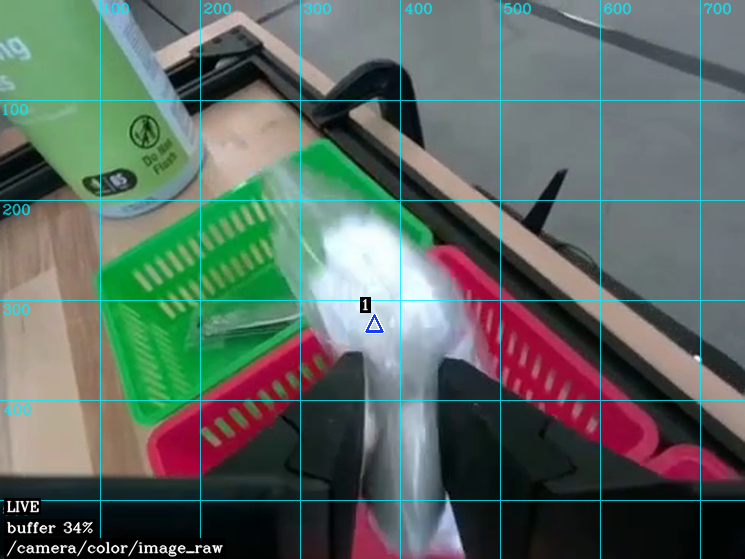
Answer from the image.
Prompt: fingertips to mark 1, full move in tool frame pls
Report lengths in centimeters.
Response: Left: 0.5 cm / up: 0.9 cm / forward: 0.4 cm.

